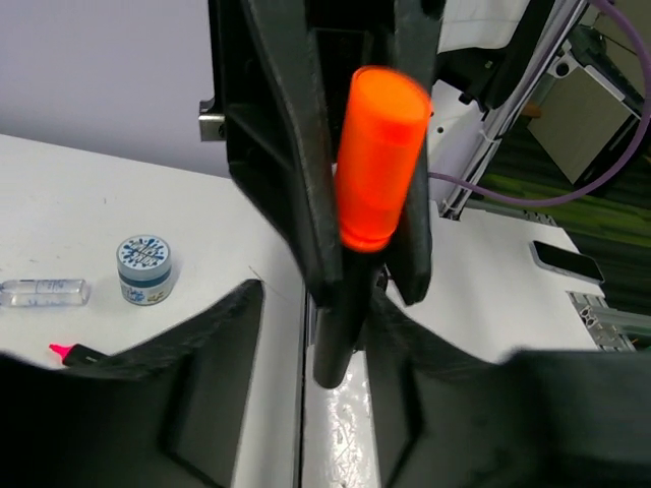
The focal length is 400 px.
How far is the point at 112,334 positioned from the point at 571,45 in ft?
2.525

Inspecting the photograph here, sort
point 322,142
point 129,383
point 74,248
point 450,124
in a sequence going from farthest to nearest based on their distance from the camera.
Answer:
point 74,248 > point 450,124 > point 322,142 > point 129,383

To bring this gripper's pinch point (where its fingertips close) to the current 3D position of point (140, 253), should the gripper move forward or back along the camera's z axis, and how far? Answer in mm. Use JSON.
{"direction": "forward", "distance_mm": 349}

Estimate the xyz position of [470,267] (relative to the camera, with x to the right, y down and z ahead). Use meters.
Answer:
(0.269, 0.038, 0.741)

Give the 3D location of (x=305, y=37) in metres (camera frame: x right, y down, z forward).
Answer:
(-0.005, -0.053, 0.100)

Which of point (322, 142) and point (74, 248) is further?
point (74, 248)

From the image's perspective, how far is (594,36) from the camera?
67.3 centimetres

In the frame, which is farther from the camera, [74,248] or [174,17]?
[174,17]

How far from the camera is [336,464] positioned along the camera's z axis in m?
0.440

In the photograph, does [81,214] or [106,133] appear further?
[106,133]

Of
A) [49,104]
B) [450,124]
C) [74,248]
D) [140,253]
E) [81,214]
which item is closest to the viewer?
[450,124]

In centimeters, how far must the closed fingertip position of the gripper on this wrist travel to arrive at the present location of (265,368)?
38.7

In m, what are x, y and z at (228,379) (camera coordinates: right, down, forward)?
(-0.026, 0.036, 0.108)

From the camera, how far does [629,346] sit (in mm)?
692

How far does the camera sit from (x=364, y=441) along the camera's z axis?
46.5 centimetres

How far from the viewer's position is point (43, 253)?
21.40 inches

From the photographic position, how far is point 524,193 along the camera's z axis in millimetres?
2616

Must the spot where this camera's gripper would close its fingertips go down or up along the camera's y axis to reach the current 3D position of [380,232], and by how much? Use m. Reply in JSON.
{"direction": "up", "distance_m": 0.020}

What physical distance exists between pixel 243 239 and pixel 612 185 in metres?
3.394

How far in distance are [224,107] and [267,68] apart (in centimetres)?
4.1

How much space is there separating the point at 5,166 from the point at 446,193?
79.7 cm

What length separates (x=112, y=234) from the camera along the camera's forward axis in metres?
0.597

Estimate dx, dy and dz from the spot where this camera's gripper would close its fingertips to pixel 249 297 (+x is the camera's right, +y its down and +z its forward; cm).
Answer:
(-1.9, 0.0, -1.5)

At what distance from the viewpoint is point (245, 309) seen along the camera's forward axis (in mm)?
129

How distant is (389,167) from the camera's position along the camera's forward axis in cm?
8.3

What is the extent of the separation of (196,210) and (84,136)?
284 millimetres

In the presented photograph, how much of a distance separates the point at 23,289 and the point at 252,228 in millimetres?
325
